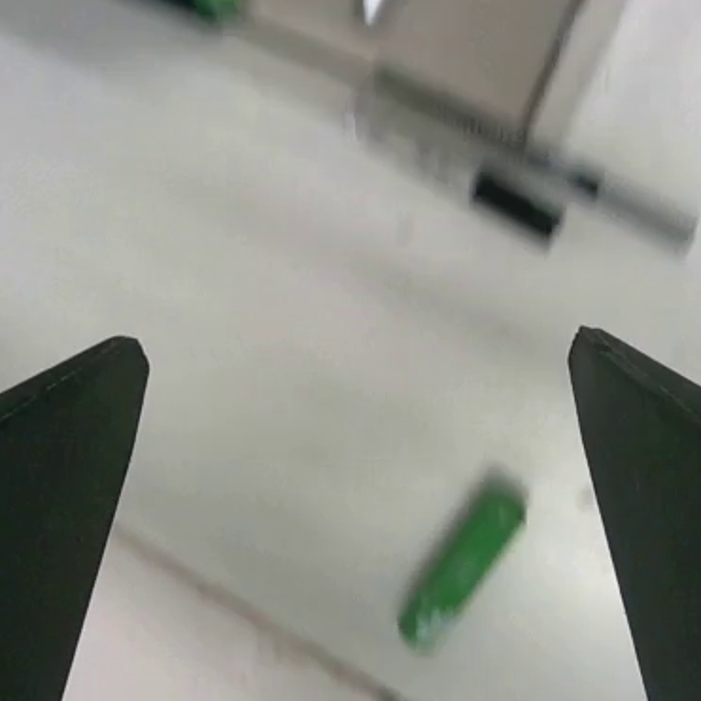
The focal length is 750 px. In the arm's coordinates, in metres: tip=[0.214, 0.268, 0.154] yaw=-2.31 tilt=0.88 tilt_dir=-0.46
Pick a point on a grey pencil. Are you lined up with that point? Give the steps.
Grey pencil: pixel (586, 195)
Going straight down, the gripper lands at: (482, 293)
Error right in the picture ≈ 0.036 m
Error up in the picture ≈ 0.034 m
Picture right, in the arm's axes = (cos(yaw), sin(yaw)) = (cos(-2.31), sin(-2.31)) = (-0.674, -0.739)
Picture up, in the arm's axes = (-sin(yaw), cos(yaw)) = (0.739, -0.674)
Move = error right * picture right + error up * picture up = 0.036 * (-0.674, -0.739) + 0.034 * (0.739, -0.674) = (0.001, -0.050) m
Target = tip + move = (0.214, 0.268) + (0.001, -0.050) = (0.215, 0.218) m
Distance to move = sqrt(0.001^2 + (-0.050)^2) = 0.050 m
Lined up (within 0.02 m)? 0.050 >= 0.02, so no
